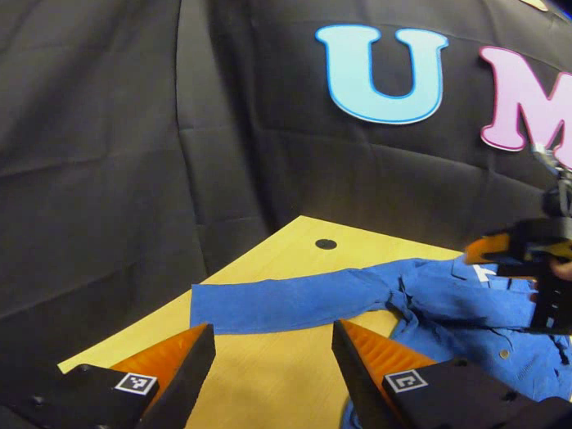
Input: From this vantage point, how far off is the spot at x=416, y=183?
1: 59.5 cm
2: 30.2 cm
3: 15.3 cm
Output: 1: 59.5 cm
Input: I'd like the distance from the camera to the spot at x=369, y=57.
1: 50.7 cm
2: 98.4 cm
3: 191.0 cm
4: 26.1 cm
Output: 1: 50.7 cm
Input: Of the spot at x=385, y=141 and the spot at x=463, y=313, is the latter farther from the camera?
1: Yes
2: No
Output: 2: No
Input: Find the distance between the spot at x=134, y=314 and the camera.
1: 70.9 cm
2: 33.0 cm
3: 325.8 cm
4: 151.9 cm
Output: 1: 70.9 cm
